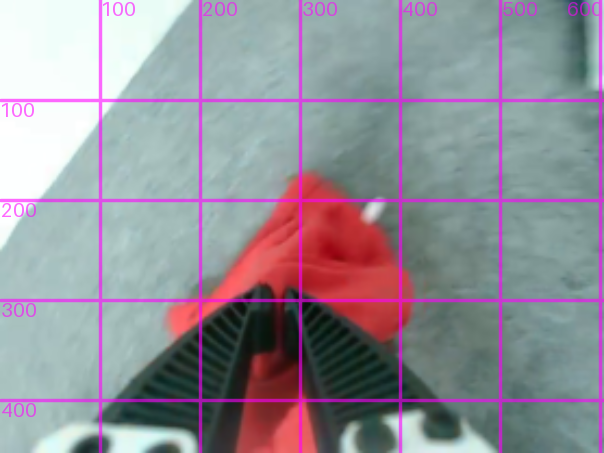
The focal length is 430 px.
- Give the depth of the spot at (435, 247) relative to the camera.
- 12.3 inches
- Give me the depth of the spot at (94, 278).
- 15.9 inches
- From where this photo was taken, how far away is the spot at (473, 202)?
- 12.2 inches
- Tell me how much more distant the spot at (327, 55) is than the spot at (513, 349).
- 3.3 inches
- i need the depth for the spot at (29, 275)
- 16.9 inches
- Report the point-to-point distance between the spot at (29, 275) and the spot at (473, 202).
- 16.6 inches
